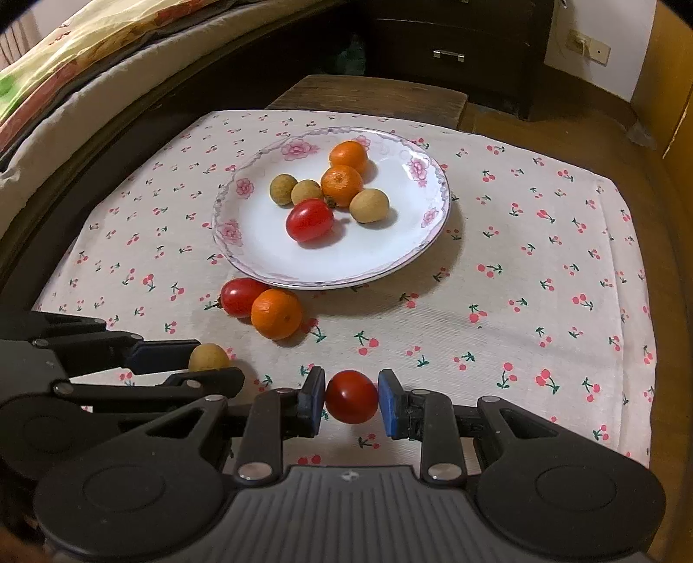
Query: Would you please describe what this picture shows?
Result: A black gripper holds a round red item above a table with a patterned cloth, where a floral-rimmed plate holds small red, orange and olive-brown fruits, with a few more outside the plate.
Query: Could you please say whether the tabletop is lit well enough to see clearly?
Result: Yes, the tabletop is lit well enough to see clearly.
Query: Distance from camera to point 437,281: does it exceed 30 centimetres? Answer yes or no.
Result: no
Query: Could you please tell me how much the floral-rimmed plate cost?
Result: I'm sorry, but the plate's price can't be told from this photo.
